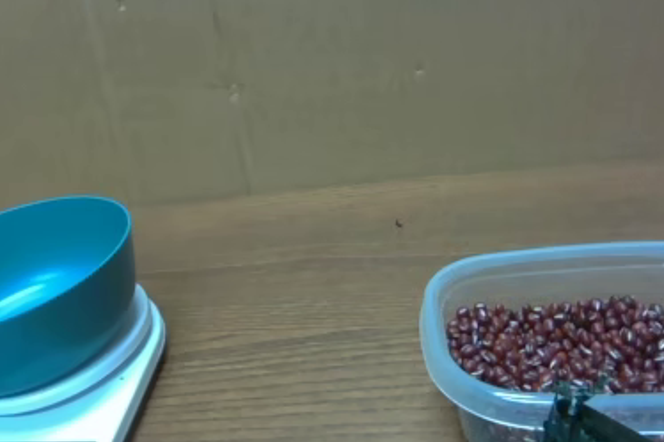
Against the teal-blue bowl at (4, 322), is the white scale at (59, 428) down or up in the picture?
down
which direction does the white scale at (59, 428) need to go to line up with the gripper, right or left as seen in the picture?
right
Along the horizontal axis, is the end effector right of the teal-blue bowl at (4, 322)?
yes
